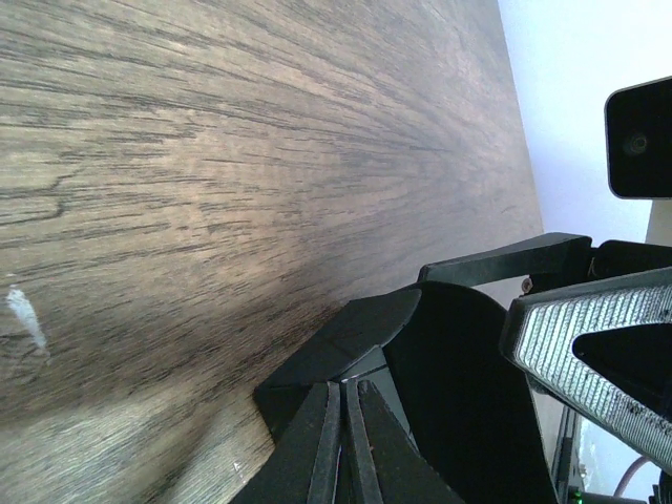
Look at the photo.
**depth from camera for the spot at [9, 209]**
About 7.0 centimetres

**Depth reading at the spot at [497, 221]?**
About 35.6 centimetres

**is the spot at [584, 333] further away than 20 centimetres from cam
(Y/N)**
N

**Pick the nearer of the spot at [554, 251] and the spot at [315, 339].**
The spot at [315, 339]

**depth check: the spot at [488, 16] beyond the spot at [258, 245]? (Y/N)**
Y

